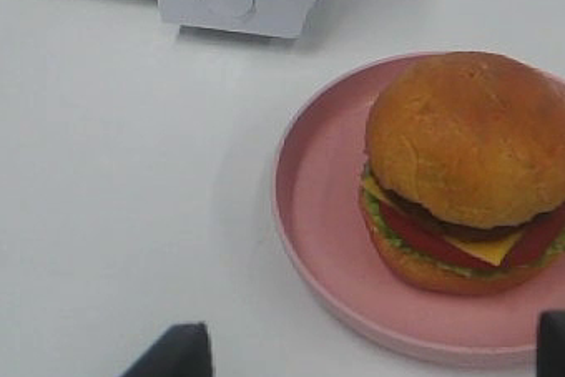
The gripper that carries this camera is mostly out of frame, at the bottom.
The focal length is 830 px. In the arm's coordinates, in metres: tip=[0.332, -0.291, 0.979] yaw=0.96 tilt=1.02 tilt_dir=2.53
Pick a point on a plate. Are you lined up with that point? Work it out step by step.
Plate: pixel (318, 239)
Going straight down, the gripper lands: below the picture
Gap right in the picture: about -0.018 m
Gap up in the picture: about 0.184 m
Picture right, in the arm's axes = (cos(yaw), sin(yaw)) = (cos(0.96), sin(0.96)) = (0.574, 0.819)
Picture up, in the arm's axes = (-sin(yaw), cos(yaw)) = (-0.819, 0.574)
Move = gap right * picture right + gap up * picture up = -0.018 * (0.574, 0.819) + 0.184 * (-0.819, 0.574) = (-0.161, 0.091) m
Target = tip + move = (0.332, -0.291) + (-0.161, 0.091) = (0.171, -0.200) m
Length of the move = sqrt((-0.161)^2 + 0.091^2) = 0.185 m
Lined up (within 0.02 m)? 0.185 >= 0.02, so no
